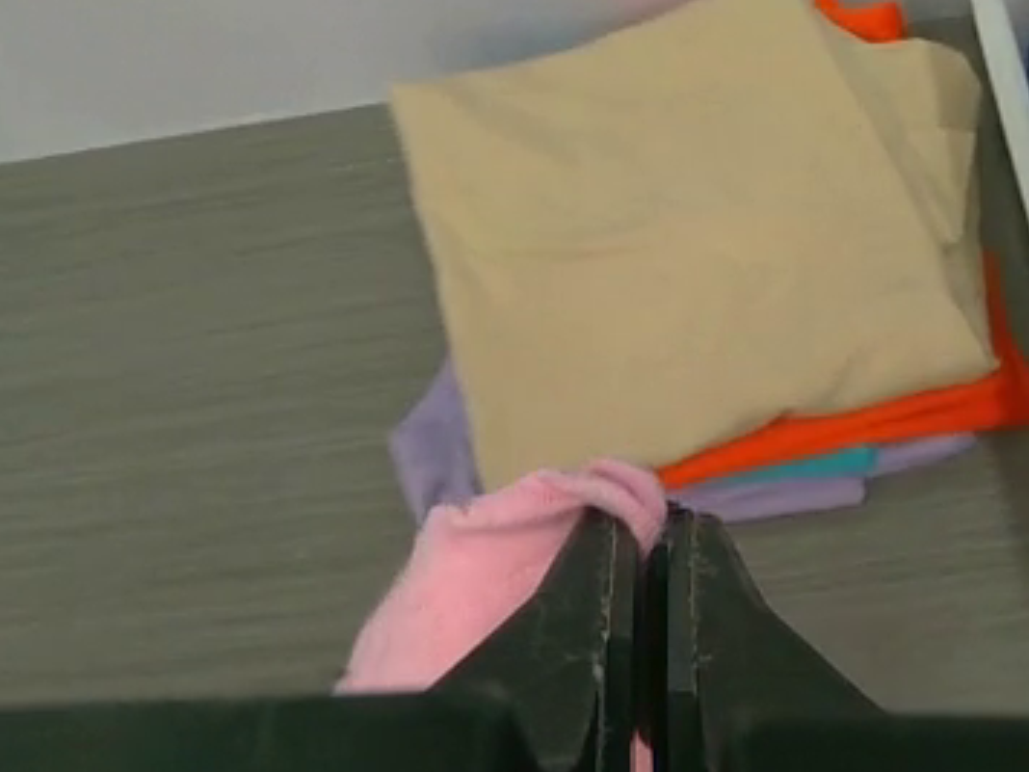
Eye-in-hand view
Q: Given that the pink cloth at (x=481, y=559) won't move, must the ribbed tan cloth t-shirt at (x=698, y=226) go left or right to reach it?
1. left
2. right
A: 1
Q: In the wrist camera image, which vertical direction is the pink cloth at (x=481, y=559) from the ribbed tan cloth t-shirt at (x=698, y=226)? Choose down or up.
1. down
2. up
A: 1
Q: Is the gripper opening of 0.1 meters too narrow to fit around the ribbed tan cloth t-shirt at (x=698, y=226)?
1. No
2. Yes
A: 2
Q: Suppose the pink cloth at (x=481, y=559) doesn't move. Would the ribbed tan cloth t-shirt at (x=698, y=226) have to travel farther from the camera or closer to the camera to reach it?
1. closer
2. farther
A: 1
